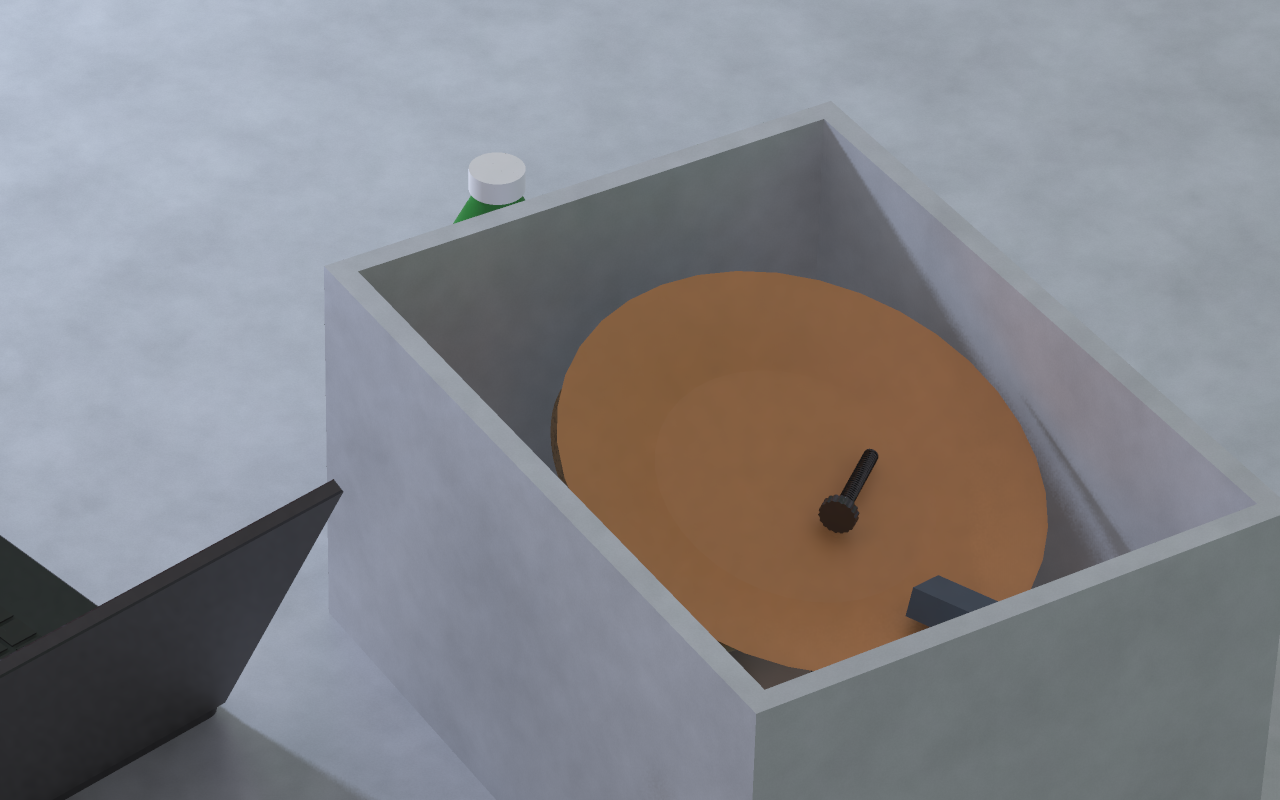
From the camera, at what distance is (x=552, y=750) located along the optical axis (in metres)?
2.726

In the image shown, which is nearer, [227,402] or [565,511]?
[565,511]

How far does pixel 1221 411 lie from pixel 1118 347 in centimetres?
7.8

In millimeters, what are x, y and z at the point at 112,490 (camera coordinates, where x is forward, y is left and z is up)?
(3000, 281, -48)

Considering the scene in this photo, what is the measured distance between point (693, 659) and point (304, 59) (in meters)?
0.875

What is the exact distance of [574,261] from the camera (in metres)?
2.864

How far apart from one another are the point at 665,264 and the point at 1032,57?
1.732 feet

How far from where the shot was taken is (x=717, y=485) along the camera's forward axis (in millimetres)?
2738

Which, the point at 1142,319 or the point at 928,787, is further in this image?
the point at 1142,319

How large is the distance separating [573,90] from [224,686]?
2.027 ft

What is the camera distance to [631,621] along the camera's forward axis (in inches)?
102.50

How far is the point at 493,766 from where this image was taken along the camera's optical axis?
2795 mm

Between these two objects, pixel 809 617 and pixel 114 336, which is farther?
pixel 114 336

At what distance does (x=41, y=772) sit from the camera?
2734mm

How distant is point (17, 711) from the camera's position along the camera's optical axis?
262.6 centimetres

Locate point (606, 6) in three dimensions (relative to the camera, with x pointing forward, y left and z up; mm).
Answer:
(3395, 20, 237)

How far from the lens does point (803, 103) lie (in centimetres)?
331.5
